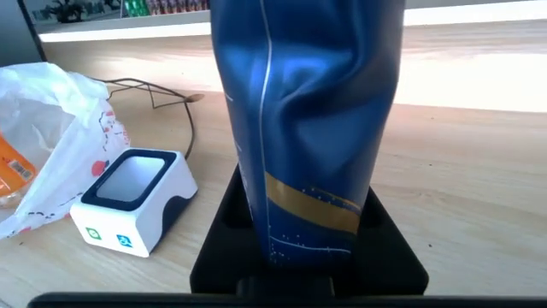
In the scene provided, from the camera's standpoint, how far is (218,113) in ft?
1.90

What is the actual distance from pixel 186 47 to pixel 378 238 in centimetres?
65.2

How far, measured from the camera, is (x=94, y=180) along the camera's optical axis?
390 mm

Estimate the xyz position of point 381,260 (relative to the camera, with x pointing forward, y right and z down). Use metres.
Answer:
(0.070, 0.027, 0.026)

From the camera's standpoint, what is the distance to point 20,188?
0.42m

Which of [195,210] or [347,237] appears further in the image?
[195,210]

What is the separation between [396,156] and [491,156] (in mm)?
114

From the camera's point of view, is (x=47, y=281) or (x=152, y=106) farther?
(x=152, y=106)

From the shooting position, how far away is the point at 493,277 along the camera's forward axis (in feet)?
0.78

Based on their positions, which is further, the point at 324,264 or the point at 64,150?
the point at 64,150

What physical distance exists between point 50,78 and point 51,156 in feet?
0.62

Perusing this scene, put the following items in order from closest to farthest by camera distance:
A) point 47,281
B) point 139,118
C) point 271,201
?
point 271,201
point 47,281
point 139,118

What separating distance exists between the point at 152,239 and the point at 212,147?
203mm

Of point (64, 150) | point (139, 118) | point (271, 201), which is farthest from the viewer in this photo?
point (139, 118)

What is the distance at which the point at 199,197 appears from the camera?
14.87 inches

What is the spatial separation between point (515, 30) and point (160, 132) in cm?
58.2

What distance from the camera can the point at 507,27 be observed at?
0.35m

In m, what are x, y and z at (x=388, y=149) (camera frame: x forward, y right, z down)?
(0.391, 0.162, -0.008)

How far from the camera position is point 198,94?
2.212 feet

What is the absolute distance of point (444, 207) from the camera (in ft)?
0.99

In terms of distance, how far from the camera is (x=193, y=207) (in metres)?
0.36

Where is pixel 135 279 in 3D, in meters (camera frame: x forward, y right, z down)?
(0.287, -0.143, 0.129)

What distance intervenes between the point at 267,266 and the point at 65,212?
0.41 meters
